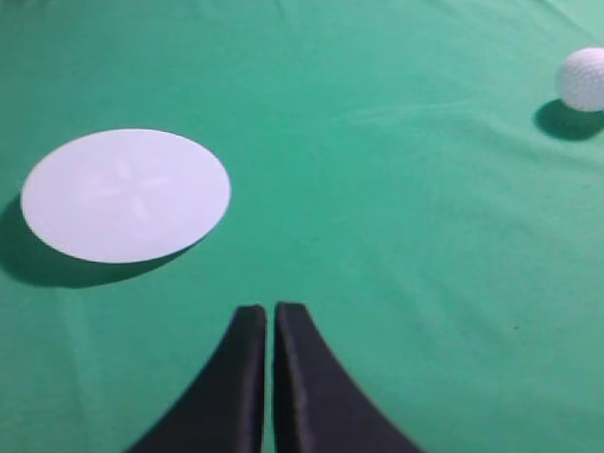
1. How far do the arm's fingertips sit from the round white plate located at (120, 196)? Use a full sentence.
The round white plate is located 23.4 centimeters from the end effector's fingertips.
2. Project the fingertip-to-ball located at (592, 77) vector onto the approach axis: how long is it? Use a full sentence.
The axial distance from the jaws to the ball located at (592, 77) is 25.4 centimeters.
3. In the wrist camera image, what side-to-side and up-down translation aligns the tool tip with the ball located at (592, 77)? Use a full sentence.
To face the ball located at (592, 77) head-on, the hand should translate 19.4 centimeters right and 1.2 centimeters up.
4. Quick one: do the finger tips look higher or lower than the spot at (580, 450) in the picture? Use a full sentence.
The finger tips are higher in the picture.
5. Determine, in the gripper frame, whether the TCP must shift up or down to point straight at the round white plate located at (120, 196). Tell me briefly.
Move down.
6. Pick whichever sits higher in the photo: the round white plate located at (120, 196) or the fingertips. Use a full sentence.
The round white plate located at (120, 196) is higher in the photo.
